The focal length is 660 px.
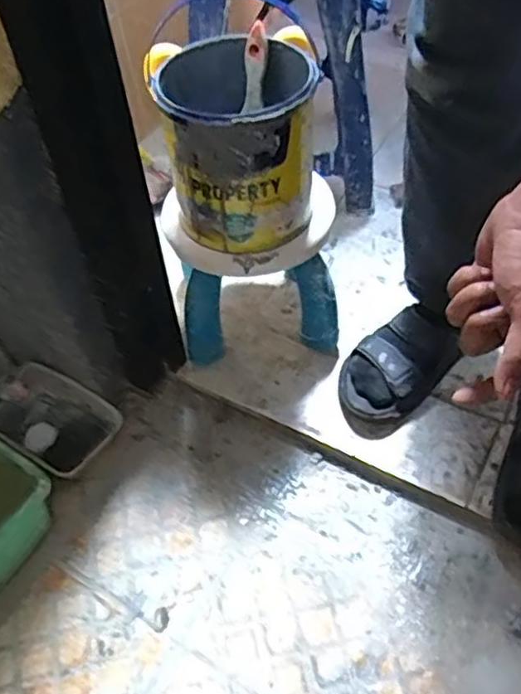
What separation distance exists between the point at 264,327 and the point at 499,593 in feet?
1.568

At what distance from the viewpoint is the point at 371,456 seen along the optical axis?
86.4cm

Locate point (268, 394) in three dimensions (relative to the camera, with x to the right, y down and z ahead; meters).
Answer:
(0.011, 0.067, 0.936)

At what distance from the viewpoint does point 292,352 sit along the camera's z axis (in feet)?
3.196

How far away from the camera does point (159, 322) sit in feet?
3.115

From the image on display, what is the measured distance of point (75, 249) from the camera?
2.422 ft

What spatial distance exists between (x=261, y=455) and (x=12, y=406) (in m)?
0.352

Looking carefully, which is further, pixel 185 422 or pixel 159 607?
pixel 185 422

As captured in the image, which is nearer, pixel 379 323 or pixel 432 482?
pixel 432 482

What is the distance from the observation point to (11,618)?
77.0cm

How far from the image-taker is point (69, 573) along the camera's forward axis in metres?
0.821

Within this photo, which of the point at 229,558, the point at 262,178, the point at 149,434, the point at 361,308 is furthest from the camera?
the point at 361,308

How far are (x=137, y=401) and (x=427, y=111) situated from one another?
1.788 ft

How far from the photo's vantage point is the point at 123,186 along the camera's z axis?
2.363 feet

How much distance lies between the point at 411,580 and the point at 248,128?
54.6 cm

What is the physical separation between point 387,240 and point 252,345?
0.315 m

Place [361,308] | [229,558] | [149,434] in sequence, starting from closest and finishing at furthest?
[229,558], [149,434], [361,308]

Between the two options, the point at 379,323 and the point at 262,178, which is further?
the point at 379,323

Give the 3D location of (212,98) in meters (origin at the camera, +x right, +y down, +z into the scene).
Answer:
(-0.060, -0.315, 0.834)

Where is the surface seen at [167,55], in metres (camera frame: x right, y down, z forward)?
(-0.107, -0.336, 0.759)

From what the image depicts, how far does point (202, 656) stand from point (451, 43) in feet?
2.229

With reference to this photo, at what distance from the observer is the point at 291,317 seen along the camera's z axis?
1.036 m

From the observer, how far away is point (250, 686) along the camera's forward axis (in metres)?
0.733
